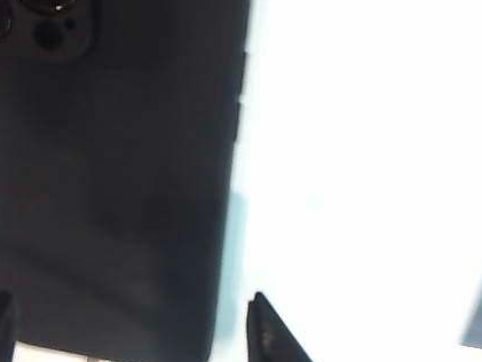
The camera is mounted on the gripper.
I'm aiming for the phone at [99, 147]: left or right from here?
left
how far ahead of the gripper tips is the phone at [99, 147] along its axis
4.8 cm
